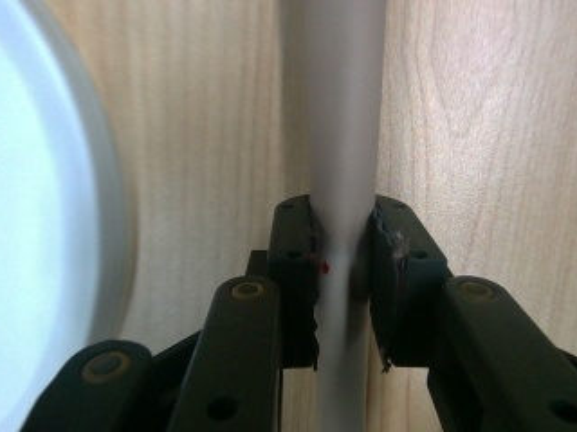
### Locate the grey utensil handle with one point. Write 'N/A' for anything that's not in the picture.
(341,162)

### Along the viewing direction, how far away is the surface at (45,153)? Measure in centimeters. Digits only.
11.6

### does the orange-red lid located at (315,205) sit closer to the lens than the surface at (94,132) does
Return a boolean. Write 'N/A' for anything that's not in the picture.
N/A

